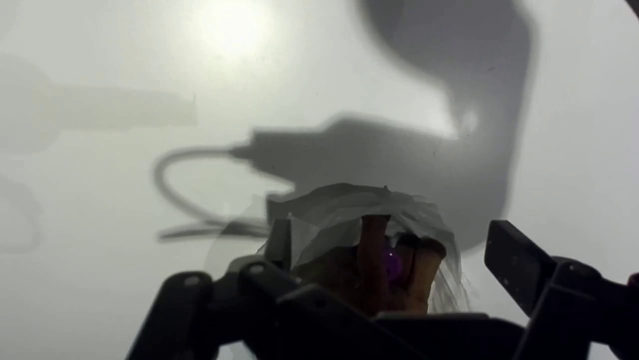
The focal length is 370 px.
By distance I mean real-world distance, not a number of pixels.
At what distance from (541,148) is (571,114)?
2.06 inches

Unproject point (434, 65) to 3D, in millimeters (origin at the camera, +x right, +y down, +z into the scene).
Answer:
(125, -129, 406)

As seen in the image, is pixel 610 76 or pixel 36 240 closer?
pixel 36 240

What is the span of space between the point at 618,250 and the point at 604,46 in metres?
0.28

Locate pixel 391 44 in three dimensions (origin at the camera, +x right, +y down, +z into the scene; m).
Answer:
(0.076, -0.148, 0.394)

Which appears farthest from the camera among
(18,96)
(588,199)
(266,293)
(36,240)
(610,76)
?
(588,199)

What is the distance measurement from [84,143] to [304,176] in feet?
0.76

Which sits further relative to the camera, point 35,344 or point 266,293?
point 35,344

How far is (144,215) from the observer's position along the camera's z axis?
405mm

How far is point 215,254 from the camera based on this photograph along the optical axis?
42.7 cm

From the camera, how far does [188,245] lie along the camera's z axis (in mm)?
420

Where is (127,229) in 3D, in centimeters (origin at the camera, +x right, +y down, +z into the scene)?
(-21.5, 5.3, 40.7)

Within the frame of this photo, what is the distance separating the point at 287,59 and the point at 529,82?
0.923 ft

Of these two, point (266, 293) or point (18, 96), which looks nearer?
point (266, 293)

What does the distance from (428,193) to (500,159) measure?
9.8cm

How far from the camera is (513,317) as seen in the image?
0.52 m

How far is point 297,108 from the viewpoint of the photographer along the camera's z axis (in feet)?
1.30

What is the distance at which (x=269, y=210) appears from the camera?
1.387ft

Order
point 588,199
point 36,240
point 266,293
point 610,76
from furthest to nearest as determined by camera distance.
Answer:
point 588,199, point 610,76, point 36,240, point 266,293

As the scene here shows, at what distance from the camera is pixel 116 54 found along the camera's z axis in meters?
0.36

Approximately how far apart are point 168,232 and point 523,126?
1.421 feet

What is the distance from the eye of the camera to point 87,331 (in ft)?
1.42

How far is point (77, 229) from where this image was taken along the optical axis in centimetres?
40.0
